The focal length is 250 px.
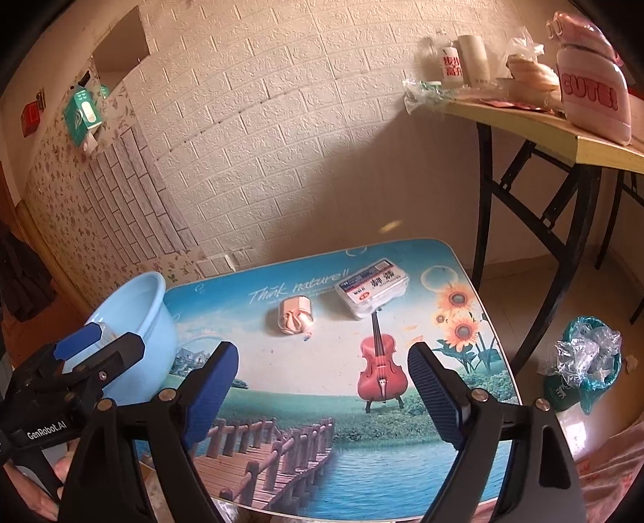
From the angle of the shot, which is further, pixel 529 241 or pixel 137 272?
pixel 137 272

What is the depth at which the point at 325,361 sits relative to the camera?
0.24 metres

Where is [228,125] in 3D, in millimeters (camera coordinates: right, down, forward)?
(-293, -469, 621)

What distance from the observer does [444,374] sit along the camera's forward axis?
0.08m

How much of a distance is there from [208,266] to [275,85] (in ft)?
2.56

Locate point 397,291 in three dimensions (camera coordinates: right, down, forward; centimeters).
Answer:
(8.8, 1.8, 27.8)

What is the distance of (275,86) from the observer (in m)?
0.54

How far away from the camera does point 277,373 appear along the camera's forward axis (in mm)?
247

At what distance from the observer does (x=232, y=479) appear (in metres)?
0.16

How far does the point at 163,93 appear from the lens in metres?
0.52

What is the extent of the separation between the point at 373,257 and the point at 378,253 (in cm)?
1.1

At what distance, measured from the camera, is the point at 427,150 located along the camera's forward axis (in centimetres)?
62.7

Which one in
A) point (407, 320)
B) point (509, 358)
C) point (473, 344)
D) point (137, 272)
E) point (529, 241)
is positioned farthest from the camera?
point (137, 272)

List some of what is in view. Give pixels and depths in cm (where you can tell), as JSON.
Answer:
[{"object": "green bag", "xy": [584, 362]}, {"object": "low table", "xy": [322, 406], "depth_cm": 20.4}, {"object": "yellow-topped folding table", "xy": [596, 149]}, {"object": "tan floor", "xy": [515, 274], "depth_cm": 87.2}, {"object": "green tissue box", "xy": [83, 111]}]

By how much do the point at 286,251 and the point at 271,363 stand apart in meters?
0.70

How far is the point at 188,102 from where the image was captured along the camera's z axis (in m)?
0.56

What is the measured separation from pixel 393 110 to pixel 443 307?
597 millimetres

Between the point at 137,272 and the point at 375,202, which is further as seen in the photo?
the point at 137,272
